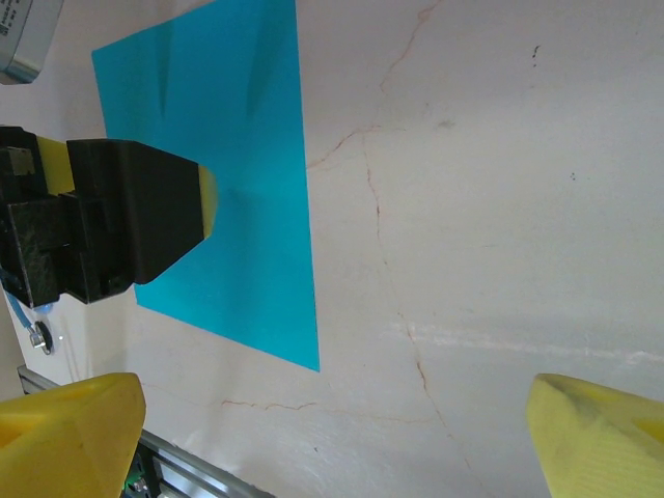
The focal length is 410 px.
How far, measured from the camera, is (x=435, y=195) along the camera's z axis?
0.160 m

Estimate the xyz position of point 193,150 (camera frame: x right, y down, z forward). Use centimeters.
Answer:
(-8.3, -6.0, 24.7)

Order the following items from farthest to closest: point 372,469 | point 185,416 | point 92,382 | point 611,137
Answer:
1. point 185,416
2. point 372,469
3. point 611,137
4. point 92,382

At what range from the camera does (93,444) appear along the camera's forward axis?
0.077 m

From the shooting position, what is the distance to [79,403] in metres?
0.075

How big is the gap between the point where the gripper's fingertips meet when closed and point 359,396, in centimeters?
12.5

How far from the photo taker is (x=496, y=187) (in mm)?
146

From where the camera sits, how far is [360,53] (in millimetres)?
166

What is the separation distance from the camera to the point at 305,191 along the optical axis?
0.658 ft

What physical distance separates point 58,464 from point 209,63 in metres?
0.207

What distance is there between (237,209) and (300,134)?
6.5cm

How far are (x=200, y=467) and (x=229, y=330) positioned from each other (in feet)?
0.519

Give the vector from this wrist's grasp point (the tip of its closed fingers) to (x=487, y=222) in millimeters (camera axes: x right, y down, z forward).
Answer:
(57, -43, 57)

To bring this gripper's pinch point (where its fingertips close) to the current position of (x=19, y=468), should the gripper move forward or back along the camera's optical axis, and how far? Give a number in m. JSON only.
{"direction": "back", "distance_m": 0.034}

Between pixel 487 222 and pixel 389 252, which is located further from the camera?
pixel 389 252

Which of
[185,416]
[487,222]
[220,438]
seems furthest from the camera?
[185,416]

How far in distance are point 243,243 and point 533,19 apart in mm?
174

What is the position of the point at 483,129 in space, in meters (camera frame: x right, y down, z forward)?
(0.055, -0.042, 0.144)

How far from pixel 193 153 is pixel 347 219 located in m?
0.117

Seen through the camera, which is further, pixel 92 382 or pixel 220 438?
pixel 220 438

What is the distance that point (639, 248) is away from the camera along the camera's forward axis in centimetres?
12.4

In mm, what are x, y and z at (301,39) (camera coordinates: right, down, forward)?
(-13, -94, 181)

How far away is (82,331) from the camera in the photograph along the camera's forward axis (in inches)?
17.38

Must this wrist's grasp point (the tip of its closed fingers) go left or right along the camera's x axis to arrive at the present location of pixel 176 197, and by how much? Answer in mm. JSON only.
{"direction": "left", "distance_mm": 69}

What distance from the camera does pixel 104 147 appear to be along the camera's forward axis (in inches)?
6.07

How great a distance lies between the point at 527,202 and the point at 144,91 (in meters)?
0.243
